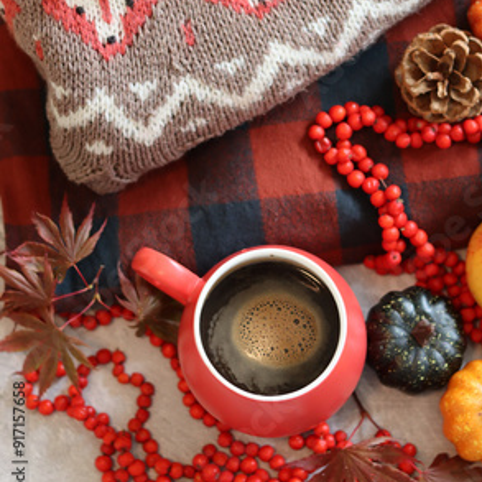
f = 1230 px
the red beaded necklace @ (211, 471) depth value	0.664 metres
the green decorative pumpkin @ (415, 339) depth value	0.652 metres
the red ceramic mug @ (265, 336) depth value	0.647 metres
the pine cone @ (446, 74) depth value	0.652 metres
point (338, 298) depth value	0.630 metres
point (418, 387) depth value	0.660 metres
